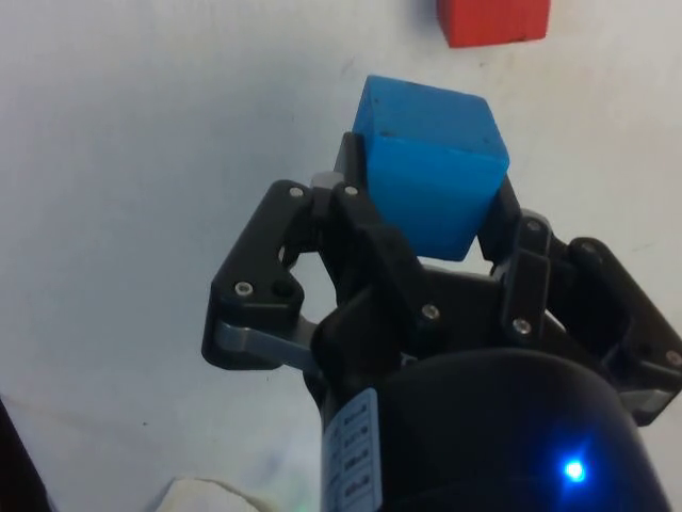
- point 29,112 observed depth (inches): 16.0
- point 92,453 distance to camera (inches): 25.0
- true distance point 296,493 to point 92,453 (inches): 8.2
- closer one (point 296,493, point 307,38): point 307,38
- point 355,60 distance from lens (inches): 15.4
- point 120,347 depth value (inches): 21.3
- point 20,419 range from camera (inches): 23.6
